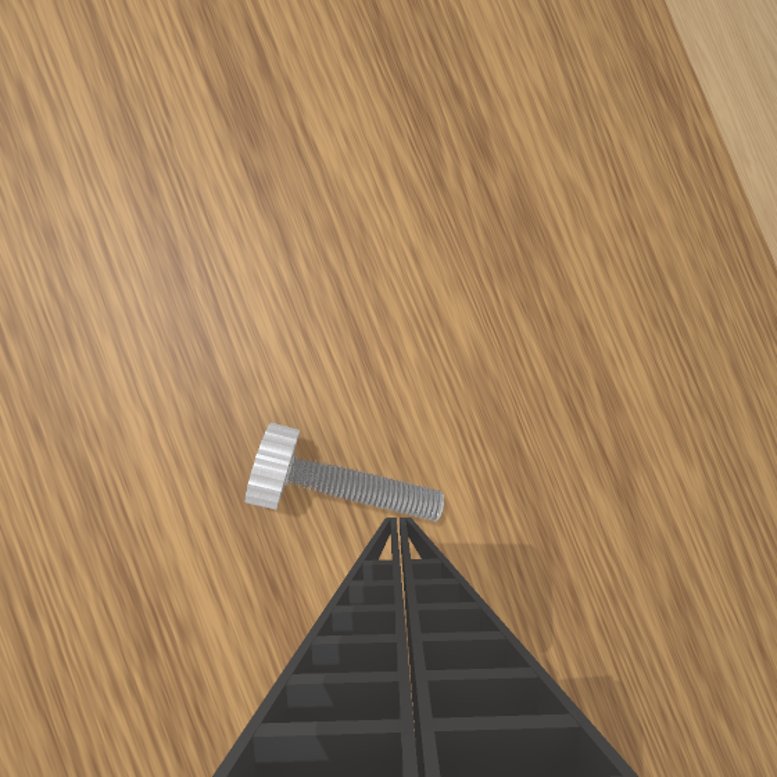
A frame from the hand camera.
(1) After a 1.2 centimeters push forward along its pointing axis, is the end effector still shy of pixel <185, 659>? Yes or no?
Solution: yes
(2) What's the distance from the claw tips to the bolt? Use centimetres. Reply in plain English.
Solution: About 4.2 centimeters.
(3) For pixel <42, 634>, give the up-or-down offset from the gripper's boresight in the wrist image. Use centimetres. Reply in plain English.
Solution: Moving 5.2 centimeters down aligns it.
(4) Before grasping pixel <185, 659>, what lateral and vertical alignment move is needed? Use centimetres. Reply in plain English.
Solution: Approximately 7.5 centimeters to the left and 6.7 centimeters down.
(5) How much further along its pointing direction must the tool tip go to reach the level of pixel <151, 482>? Use centimetres. Reply in plain English.
Solution: Around 4.1 centimeters forward.
(6) how far sideways is pixel <42, 634> from the tool tip
Use centimetres. Reply in plain English.
Solution: Roughly 12.0 centimeters to the left.
